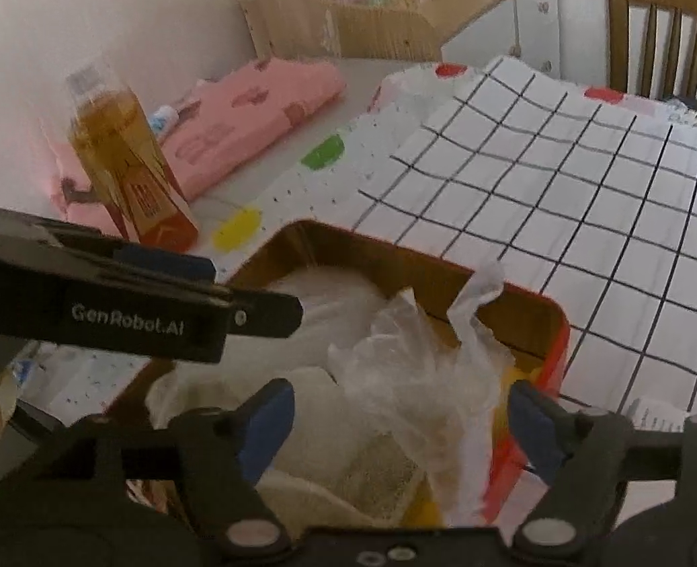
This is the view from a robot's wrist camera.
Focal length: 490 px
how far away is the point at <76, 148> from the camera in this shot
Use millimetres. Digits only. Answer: 344
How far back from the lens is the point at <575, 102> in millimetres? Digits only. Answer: 441
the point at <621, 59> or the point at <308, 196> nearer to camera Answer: point at <308, 196>
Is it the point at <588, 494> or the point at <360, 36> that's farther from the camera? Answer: point at <360, 36>
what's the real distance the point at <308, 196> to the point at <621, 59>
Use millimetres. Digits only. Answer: 874
